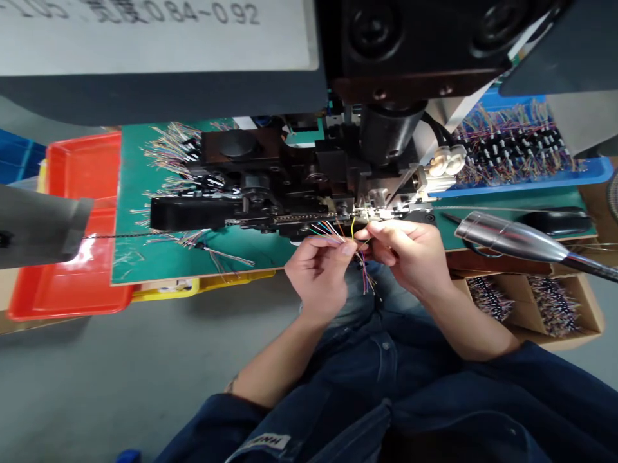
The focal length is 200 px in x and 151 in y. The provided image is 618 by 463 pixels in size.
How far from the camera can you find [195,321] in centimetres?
117.5

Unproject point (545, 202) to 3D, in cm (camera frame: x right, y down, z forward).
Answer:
(41.6, -6.9, 28.1)

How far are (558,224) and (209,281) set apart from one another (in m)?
0.80

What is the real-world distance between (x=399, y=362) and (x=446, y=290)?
0.633 feet

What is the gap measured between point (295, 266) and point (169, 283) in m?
0.47

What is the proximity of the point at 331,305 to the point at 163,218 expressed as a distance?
20.6cm

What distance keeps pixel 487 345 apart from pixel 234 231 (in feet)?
1.43

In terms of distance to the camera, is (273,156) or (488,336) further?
(488,336)

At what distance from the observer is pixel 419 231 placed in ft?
0.68

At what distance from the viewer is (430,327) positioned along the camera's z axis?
321mm

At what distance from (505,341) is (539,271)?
34.1 centimetres

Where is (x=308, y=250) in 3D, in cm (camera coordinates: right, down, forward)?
(0.1, 2.8, 23.0)

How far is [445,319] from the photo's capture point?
0.23 metres

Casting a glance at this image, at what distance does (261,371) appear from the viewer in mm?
282

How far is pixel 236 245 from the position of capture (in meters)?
0.36

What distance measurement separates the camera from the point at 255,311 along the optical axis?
41.41 inches

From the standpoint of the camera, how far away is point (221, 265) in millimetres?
363

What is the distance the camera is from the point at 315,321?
24.2cm

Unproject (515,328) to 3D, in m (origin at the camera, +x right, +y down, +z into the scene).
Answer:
(0.937, 0.596, 0.737)
